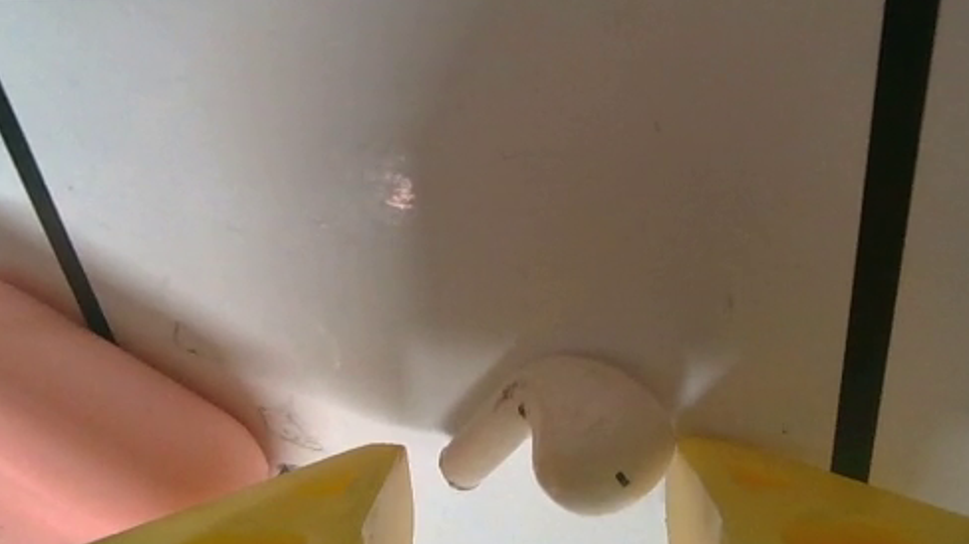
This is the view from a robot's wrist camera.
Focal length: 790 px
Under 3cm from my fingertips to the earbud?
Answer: Yes
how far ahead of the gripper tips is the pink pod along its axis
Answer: Roughly 0.5cm
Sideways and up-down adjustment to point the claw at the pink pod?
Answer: 6.3cm left, then 0.1cm up
